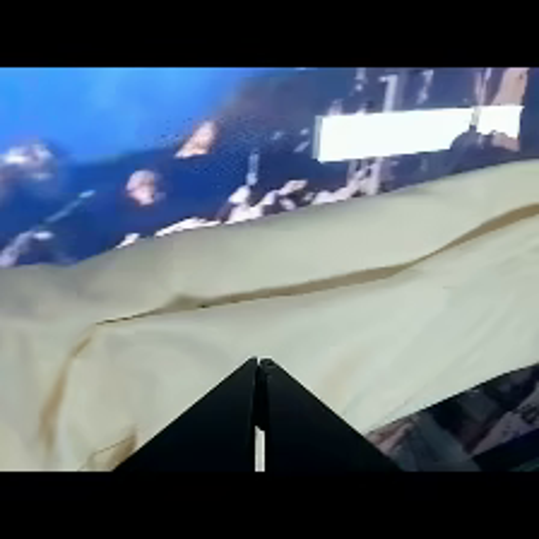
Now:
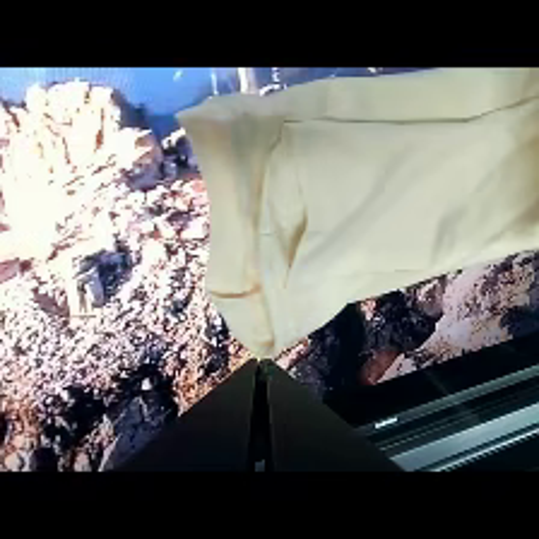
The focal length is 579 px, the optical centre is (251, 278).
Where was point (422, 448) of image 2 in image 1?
out of view
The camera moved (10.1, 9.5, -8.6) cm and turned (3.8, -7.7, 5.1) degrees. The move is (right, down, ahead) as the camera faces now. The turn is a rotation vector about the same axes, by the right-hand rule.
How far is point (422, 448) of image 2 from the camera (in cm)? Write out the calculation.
Match in image 1: out of view, so can't triangulate
Depth ≈ 56.2 cm
